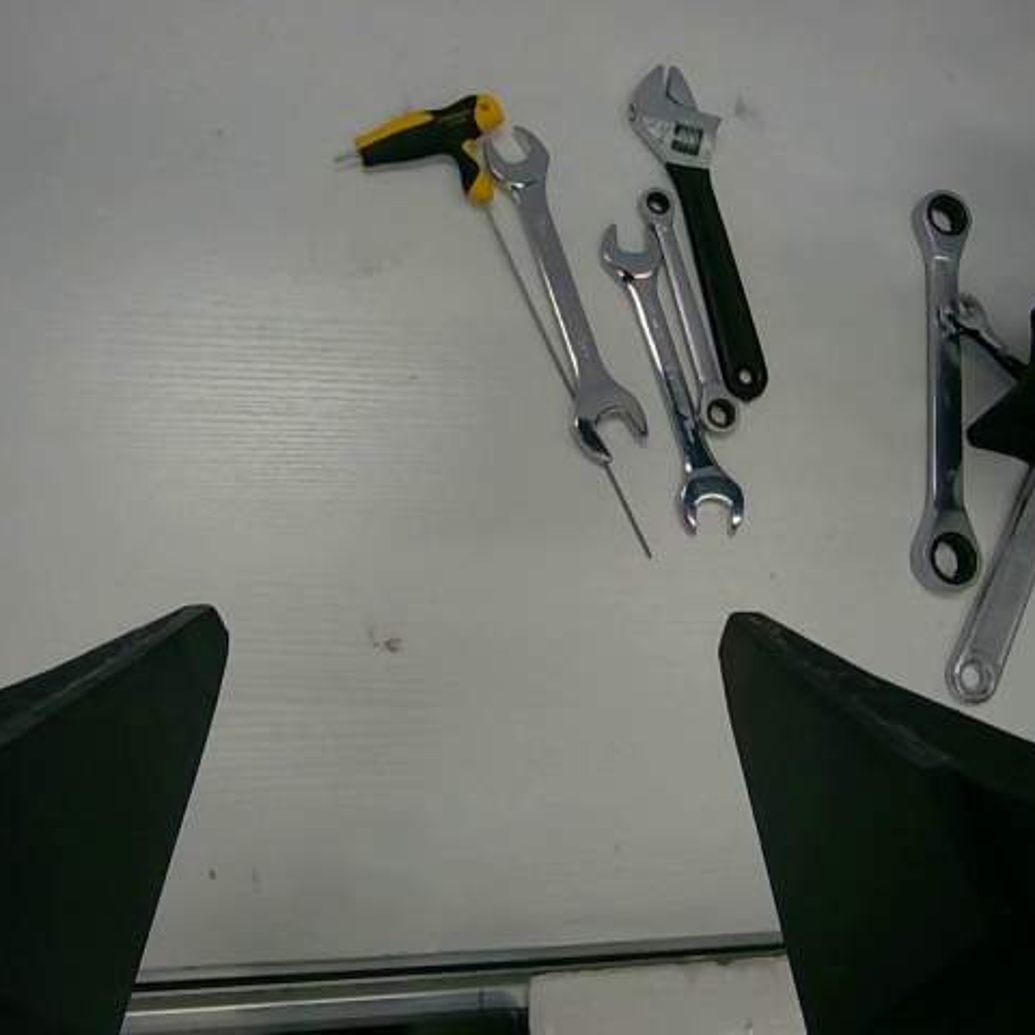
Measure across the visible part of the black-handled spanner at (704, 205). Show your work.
Physical size ≈ 17.7 cm
Endpoints: (655, 69), (767, 374)
Size in the image = √((767 − 655)² + (374 − 69)²) = 325 px
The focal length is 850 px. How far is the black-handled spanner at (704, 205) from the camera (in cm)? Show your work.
Depth = focal length × physical size ÷ size in the image = 850 × 17.7 ÷ 325 = 46.3 cm
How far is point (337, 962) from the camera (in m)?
0.367
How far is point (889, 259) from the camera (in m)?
0.470
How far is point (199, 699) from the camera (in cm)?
13.9
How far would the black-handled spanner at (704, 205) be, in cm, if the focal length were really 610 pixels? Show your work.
Depth = focal length × physical size ÷ size in the image = 610 × 17.7 ÷ 325 = 33.2 cm
